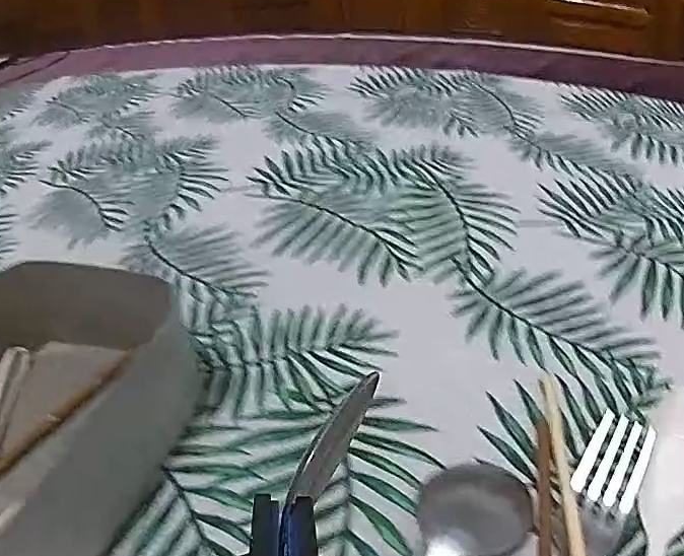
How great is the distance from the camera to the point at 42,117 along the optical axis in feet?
2.266

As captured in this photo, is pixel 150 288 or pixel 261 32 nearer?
pixel 150 288

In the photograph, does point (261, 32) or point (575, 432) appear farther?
point (261, 32)

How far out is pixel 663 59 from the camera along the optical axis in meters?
1.056

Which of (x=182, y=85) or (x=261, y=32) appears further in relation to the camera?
(x=261, y=32)

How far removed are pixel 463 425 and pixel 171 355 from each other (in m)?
0.124

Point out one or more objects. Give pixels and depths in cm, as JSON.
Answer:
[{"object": "fork", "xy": [605, 523], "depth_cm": 20.6}, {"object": "metal spoon", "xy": [473, 512], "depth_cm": 21.6}, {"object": "grey oblong tray", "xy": [103, 409], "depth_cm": 20.4}]

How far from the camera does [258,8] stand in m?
1.360

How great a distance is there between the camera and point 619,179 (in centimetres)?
42.5

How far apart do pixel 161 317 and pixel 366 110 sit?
351 mm

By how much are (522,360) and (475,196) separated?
160 mm

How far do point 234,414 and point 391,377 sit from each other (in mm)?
72

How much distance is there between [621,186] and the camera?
16.39 inches

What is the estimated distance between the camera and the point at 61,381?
290mm

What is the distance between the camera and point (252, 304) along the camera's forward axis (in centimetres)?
33.2

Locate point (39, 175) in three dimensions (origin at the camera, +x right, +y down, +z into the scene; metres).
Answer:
(-0.278, -0.103, 0.530)

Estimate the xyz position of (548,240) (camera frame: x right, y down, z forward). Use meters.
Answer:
(0.124, -0.024, 0.363)

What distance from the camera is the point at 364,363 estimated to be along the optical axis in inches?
11.35
